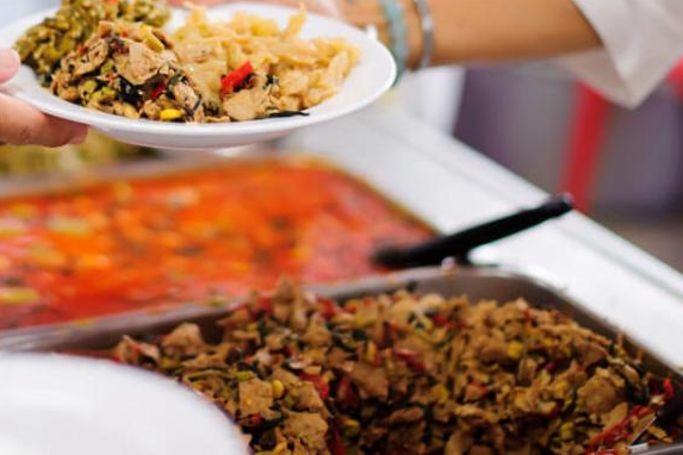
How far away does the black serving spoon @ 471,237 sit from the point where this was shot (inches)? About 45.9 inches.
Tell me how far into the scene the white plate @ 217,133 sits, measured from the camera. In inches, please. Approximately 37.1 inches.
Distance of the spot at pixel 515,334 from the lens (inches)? Close to 41.5 inches.
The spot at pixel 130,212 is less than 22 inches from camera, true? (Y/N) N
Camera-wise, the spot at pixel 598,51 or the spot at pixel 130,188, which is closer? The spot at pixel 598,51 sits closer.
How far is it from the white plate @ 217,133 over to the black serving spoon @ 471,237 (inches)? approx 11.8 inches
